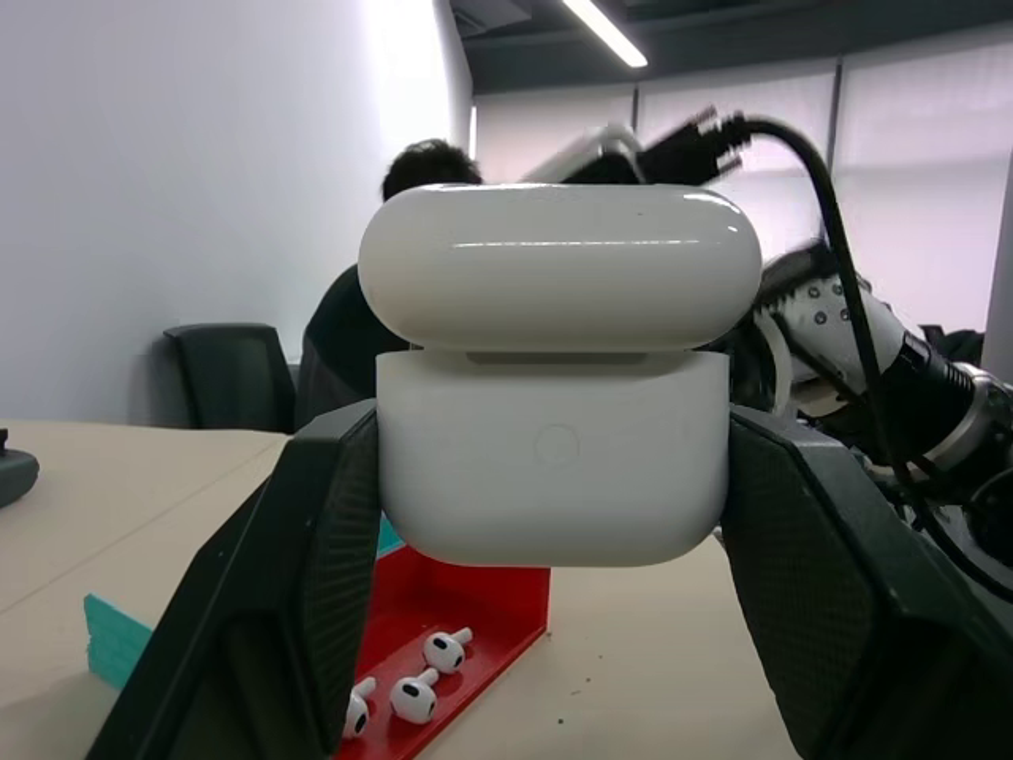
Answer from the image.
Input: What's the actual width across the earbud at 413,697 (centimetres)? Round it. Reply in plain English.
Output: Measured across, the earbud at 413,697 comes to 2 centimetres.
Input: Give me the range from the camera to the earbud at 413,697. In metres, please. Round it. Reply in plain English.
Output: From the lens, the earbud at 413,697 is about 0.25 metres away.
